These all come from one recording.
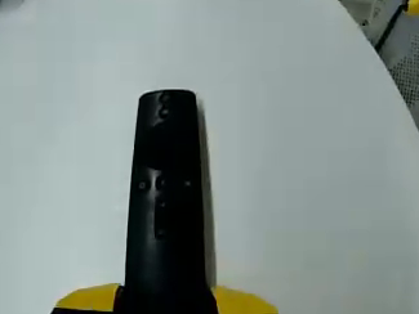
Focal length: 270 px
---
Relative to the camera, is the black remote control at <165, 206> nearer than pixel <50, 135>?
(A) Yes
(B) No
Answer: (A) Yes
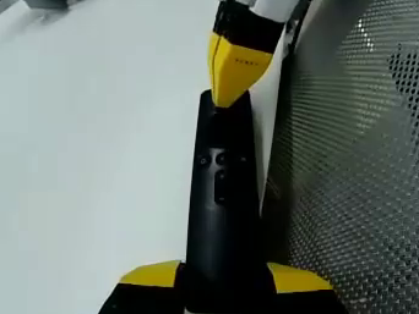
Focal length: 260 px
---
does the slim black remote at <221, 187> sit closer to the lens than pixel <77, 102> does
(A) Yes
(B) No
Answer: (A) Yes
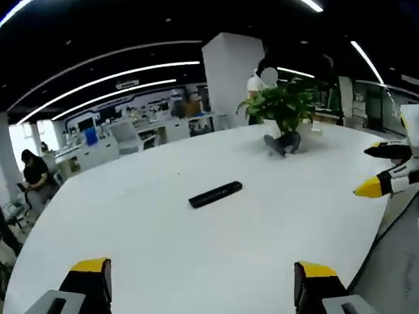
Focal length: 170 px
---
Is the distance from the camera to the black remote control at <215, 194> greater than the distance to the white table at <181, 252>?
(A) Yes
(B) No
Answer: (A) Yes
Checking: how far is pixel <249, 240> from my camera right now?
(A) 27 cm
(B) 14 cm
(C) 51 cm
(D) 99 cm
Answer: (A) 27 cm
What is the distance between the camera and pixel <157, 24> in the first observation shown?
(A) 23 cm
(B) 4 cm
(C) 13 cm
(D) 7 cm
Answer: (A) 23 cm
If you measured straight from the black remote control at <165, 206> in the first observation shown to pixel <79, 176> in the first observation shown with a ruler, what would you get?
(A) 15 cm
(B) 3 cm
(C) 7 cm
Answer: (C) 7 cm
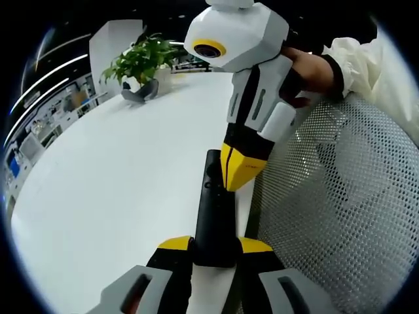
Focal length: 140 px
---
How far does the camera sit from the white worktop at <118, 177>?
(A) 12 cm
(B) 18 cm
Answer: (B) 18 cm
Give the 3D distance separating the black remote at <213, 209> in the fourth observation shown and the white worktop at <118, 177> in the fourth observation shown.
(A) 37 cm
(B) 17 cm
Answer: (B) 17 cm
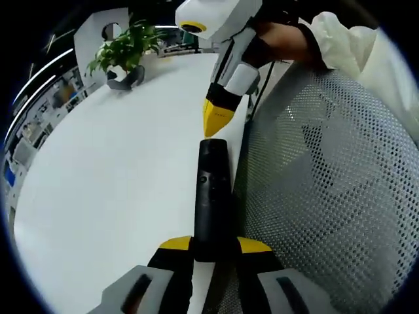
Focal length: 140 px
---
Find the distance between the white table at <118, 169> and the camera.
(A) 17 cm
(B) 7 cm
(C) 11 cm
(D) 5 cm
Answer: (A) 17 cm
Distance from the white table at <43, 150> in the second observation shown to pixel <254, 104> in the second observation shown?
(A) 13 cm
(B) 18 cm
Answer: (B) 18 cm
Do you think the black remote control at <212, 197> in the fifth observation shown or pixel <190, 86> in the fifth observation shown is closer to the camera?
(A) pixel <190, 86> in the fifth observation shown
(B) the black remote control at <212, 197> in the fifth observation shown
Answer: (B) the black remote control at <212, 197> in the fifth observation shown
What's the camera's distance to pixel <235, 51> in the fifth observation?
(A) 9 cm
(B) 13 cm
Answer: (A) 9 cm
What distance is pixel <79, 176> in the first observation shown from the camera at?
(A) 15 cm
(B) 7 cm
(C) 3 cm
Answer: (A) 15 cm
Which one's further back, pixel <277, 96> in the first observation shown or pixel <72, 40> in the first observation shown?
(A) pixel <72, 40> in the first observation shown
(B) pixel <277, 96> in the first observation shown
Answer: (A) pixel <72, 40> in the first observation shown
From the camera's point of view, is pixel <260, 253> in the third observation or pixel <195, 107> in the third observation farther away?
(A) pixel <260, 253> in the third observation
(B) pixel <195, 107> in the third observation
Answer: (B) pixel <195, 107> in the third observation
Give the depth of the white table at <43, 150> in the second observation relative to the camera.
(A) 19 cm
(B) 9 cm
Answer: (A) 19 cm
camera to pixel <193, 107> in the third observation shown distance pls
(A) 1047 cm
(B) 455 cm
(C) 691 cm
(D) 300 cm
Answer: (D) 300 cm
